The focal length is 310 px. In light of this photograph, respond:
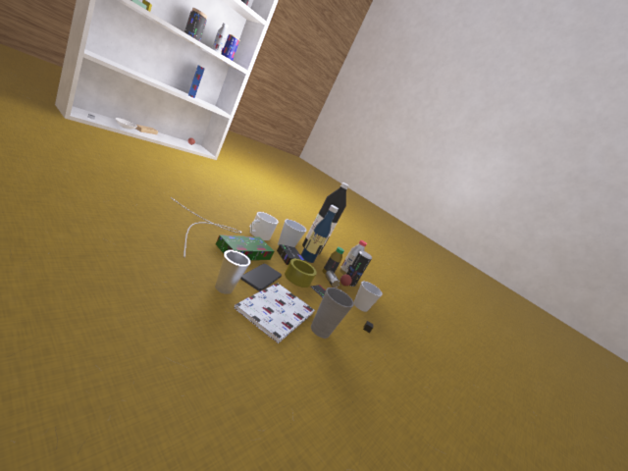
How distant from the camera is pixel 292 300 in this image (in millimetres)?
859

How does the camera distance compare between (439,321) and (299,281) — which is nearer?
(299,281)

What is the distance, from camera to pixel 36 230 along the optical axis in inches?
25.71

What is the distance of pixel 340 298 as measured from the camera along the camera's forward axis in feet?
2.68

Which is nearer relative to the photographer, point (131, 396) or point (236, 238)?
point (131, 396)

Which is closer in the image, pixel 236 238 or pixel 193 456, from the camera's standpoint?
pixel 193 456

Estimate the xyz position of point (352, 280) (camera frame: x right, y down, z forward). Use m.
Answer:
(0.145, 0.167, 1.153)

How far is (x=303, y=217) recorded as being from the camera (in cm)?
171.2

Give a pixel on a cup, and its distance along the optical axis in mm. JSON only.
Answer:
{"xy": [290, 234], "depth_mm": 1149}

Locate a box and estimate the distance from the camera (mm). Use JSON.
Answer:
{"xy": [245, 246], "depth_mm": 962}

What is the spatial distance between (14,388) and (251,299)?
1.459 ft

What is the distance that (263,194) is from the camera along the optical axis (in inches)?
68.41

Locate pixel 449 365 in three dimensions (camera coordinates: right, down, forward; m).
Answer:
(0.430, 0.412, 0.976)

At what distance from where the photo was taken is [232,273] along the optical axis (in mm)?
733

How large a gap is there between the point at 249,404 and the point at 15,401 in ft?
1.00

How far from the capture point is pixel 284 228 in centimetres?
116.3

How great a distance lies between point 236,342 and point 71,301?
301mm

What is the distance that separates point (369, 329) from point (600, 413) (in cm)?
107.3

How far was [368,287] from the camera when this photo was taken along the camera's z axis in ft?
3.50
